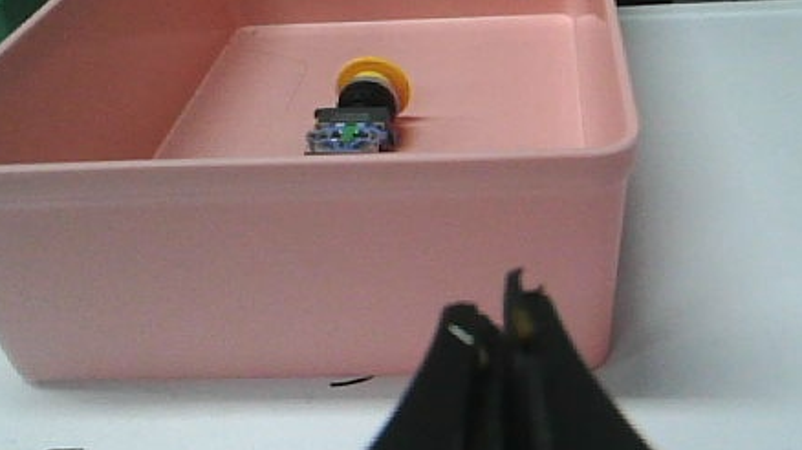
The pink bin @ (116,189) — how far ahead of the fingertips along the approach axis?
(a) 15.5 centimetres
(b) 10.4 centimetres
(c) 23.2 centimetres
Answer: (a)
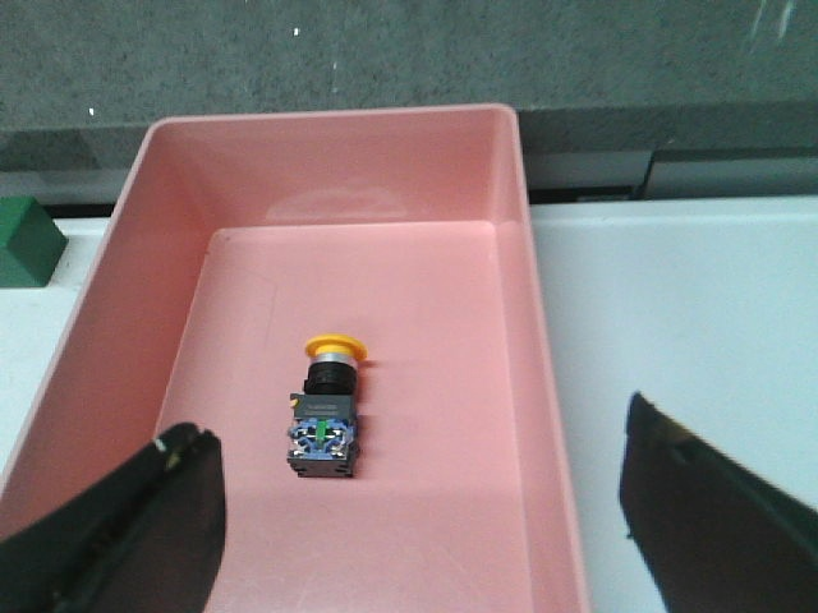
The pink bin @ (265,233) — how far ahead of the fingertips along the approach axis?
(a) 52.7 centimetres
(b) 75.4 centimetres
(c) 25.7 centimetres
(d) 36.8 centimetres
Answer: (d)
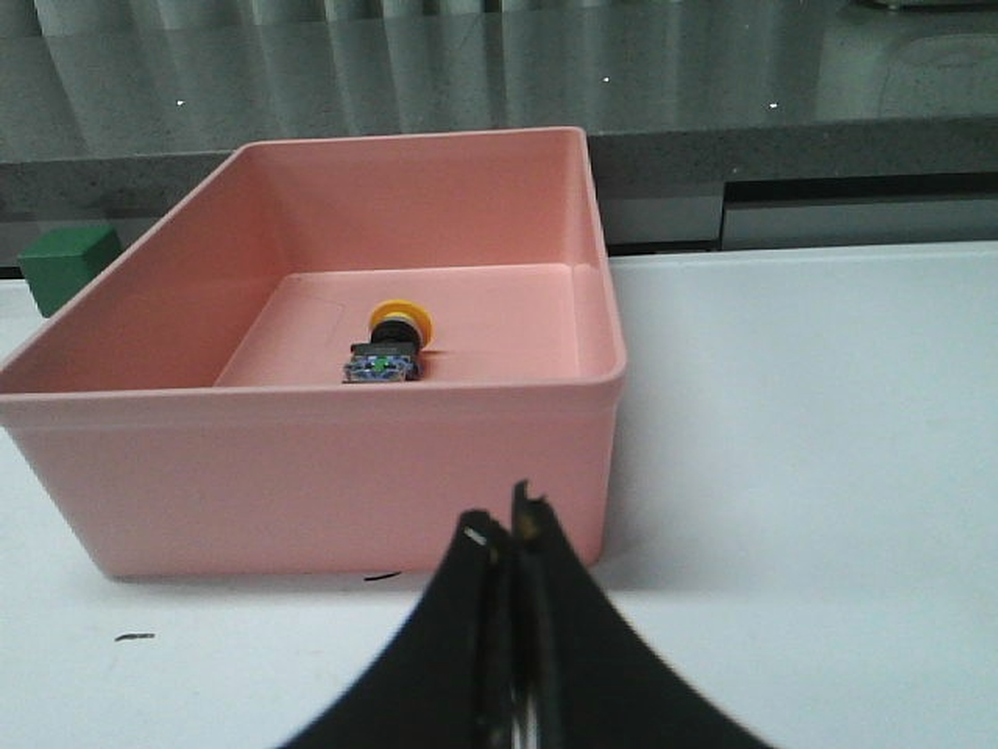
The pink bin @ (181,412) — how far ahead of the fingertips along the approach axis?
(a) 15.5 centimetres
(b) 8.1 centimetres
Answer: (a)
